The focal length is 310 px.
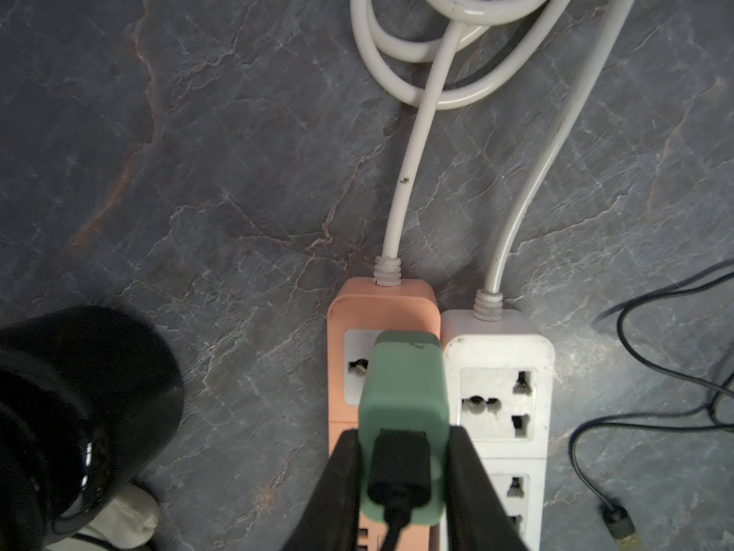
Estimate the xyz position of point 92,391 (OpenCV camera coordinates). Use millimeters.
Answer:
(-115, 46, 142)

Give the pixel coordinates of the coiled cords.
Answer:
(451, 101)

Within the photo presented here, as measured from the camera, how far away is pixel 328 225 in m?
0.16

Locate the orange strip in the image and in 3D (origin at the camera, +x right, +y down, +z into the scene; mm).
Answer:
(338, 382), at (-11, 42, 131)

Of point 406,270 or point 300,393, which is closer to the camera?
point 406,270

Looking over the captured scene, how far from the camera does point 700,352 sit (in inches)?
5.73

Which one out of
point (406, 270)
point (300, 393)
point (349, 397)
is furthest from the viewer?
point (300, 393)

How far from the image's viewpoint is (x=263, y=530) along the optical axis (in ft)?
0.65

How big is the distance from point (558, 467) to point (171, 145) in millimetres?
260

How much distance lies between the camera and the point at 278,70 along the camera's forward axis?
0.480 ft

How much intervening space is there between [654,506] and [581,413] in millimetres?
74

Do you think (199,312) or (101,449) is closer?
(101,449)

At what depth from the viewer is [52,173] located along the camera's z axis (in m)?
0.17

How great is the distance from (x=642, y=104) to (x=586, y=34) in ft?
0.13

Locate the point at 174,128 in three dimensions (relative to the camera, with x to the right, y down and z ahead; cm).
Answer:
(-9.3, -6.7, 15.9)

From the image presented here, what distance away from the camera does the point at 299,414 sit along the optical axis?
0.588ft

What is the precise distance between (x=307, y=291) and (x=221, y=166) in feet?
0.23

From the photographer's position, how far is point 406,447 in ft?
0.24

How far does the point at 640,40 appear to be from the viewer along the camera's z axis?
0.12 m
